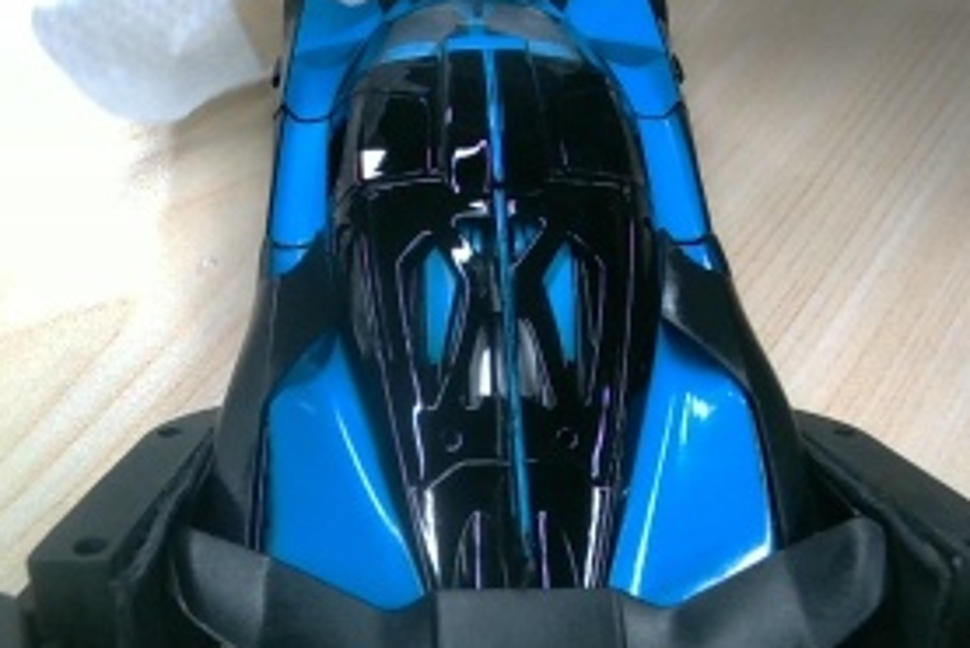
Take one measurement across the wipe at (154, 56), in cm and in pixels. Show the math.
True size ≈ 3.8 cm
Opposite edges: (47, 56), (257, 56)
Size in pixels = 257 - 47 = 210 px
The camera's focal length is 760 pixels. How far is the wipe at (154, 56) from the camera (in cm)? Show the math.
Distance = focal length · true size / size in pixels = 760 · 3.8 / 210 = 13.8 cm
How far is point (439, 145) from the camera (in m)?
0.097
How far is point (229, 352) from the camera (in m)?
0.122
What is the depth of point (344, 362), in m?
0.087
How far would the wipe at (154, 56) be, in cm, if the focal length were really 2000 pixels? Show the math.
Distance = focal length · true size / size in pixels = 2000 · 3.8 / 210 = 36.2 cm
